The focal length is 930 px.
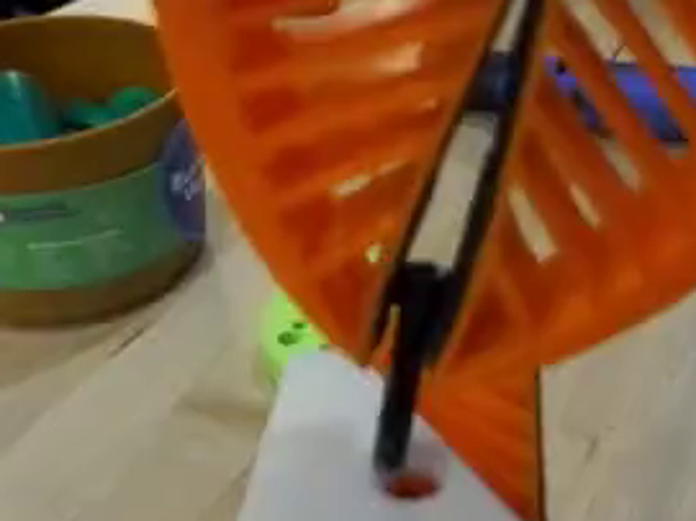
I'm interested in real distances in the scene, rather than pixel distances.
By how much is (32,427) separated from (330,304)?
292 mm

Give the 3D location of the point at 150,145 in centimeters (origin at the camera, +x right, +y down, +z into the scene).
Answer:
(-8.1, -4.9, 41.6)

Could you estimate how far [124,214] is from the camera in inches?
16.82

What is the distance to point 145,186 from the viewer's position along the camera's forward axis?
42.4 centimetres

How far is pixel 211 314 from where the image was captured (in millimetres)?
457

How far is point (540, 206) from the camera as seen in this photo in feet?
0.434

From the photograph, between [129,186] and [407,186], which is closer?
[407,186]

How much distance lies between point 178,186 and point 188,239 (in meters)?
0.033

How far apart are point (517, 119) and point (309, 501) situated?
0.057 meters

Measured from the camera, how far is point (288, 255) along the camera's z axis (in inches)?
5.70

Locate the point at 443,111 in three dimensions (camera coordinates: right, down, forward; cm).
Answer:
(1.3, -2.1, 12.8)

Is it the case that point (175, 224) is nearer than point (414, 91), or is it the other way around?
point (414, 91)

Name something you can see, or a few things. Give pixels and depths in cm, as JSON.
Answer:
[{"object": "round bucket", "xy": [37, 191], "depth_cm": 40.4}, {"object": "thin black rod", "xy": [404, 381], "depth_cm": 15.7}]

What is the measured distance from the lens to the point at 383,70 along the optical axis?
128 millimetres

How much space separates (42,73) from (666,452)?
0.357m

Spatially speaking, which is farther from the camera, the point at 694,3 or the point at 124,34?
the point at 124,34

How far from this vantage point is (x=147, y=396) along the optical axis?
0.416 meters

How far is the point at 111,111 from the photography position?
45.8cm
